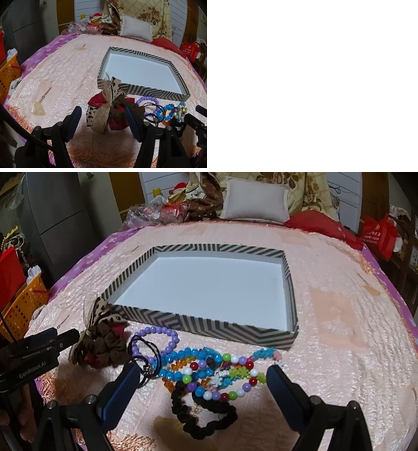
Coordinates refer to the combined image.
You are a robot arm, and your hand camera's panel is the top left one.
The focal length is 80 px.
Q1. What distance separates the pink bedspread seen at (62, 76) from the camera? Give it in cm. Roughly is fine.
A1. Looks like 26 centimetres.

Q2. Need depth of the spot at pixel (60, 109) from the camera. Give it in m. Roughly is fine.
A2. Close to 0.18 metres.

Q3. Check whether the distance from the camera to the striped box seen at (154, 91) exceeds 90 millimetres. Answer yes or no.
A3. yes

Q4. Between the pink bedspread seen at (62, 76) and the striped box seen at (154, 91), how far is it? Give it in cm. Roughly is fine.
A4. Somewhere around 29 centimetres.

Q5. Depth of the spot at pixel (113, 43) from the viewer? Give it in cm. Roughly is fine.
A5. The spot at pixel (113, 43) sits about 50 centimetres away.

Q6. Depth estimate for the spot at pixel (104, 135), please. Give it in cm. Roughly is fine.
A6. The camera is 14 centimetres from the spot at pixel (104, 135).

